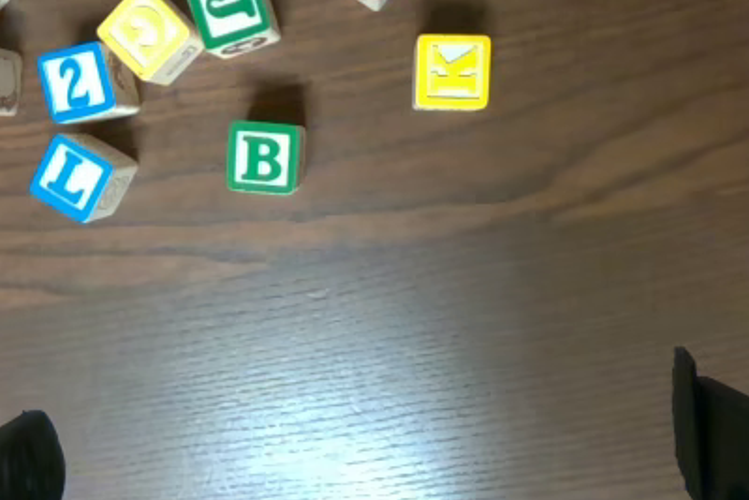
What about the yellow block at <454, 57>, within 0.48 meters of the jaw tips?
Yes
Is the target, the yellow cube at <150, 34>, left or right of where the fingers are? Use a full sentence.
With respect to the fingers, the yellow cube at <150, 34> is located on the left.
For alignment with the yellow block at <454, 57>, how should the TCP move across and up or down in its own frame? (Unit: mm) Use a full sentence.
The in-plane displacement from the gripper axis to the yellow block at <454, 57> amounts to 42 millimeters to the right and 30 millimeters up.
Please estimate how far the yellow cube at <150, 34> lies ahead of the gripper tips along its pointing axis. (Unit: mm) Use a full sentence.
Depth-wise, along the approach, the yellow cube at <150, 34> lies in front of the fingers by 197 millimeters.
